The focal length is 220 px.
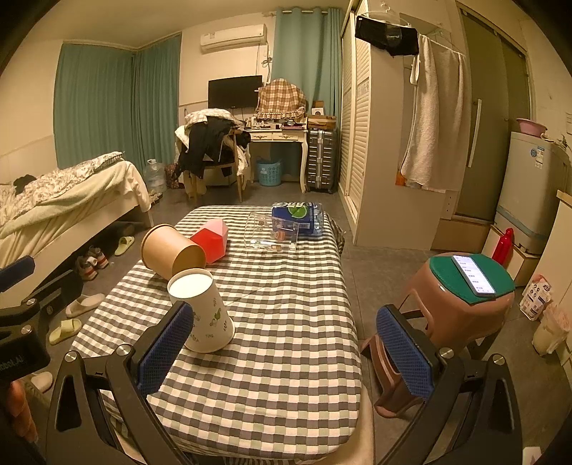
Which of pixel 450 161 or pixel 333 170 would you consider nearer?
pixel 450 161

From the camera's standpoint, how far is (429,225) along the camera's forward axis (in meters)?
1.290

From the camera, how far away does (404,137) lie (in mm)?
1052

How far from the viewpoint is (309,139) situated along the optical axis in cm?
216.9

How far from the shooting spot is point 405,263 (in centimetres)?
125.2

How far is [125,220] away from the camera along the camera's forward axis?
160.7cm

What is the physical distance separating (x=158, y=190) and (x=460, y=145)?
3.082 m

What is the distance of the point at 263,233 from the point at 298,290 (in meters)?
0.134

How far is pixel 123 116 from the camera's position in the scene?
234.4 cm

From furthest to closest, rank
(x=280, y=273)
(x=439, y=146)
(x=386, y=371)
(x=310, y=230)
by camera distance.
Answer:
(x=439, y=146) → (x=386, y=371) → (x=310, y=230) → (x=280, y=273)

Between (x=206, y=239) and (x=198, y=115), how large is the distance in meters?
1.592

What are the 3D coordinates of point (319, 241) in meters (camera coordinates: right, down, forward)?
(0.069, 0.002, 0.456)

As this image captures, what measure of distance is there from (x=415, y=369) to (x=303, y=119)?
2652 millimetres

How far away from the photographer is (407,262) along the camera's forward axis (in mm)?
1268

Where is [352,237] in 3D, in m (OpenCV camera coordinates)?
(0.471, -0.019, 1.528)

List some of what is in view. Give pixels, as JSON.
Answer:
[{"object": "phone", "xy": [475, 275]}]

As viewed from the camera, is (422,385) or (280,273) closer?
(422,385)

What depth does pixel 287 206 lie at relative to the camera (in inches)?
18.03
